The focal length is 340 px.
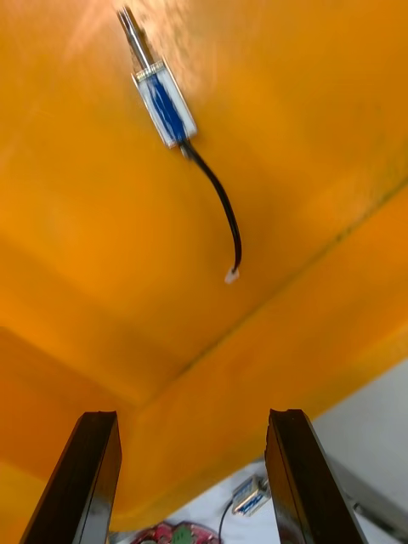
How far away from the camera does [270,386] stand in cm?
15.4

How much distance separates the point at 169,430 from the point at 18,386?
0.295 feet

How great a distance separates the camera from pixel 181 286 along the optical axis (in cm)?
18.9

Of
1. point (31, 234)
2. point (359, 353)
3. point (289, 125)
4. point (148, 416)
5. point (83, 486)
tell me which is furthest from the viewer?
point (148, 416)

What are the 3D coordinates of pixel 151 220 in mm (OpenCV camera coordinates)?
(-23, -22, 172)

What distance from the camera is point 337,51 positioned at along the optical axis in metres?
0.140

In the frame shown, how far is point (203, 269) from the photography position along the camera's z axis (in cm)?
18.5

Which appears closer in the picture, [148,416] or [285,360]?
[285,360]

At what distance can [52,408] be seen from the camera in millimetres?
192

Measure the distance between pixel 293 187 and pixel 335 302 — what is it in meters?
0.059

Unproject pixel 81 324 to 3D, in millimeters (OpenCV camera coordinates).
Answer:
(-69, 36, 200)

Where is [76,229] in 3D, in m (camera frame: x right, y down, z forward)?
(-0.062, -0.018, 0.174)

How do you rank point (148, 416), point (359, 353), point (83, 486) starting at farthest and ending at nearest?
1. point (148, 416)
2. point (359, 353)
3. point (83, 486)

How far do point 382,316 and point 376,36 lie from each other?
0.116 meters

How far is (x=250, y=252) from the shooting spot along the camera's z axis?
180 mm

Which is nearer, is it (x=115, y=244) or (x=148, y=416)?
(x=115, y=244)

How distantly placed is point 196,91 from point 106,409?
194mm

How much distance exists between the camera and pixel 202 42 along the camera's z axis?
0.454 feet

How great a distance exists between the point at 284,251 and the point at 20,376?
0.547ft

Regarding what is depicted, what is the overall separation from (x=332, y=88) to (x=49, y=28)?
123 mm

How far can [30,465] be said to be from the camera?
0.533 ft

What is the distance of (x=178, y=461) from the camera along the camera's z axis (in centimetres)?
17.0
